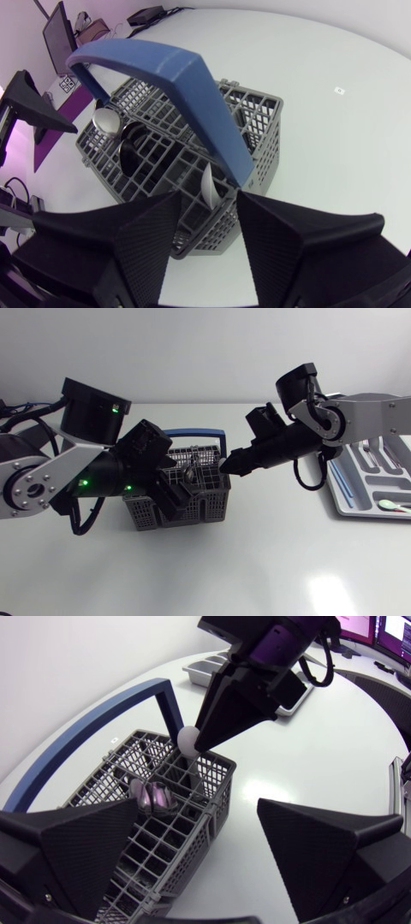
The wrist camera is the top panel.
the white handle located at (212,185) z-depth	11.5 cm
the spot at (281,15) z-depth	44.6 cm
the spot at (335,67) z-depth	29.2 cm
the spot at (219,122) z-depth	8.4 cm
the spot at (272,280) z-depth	5.8 cm
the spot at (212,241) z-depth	15.4 cm
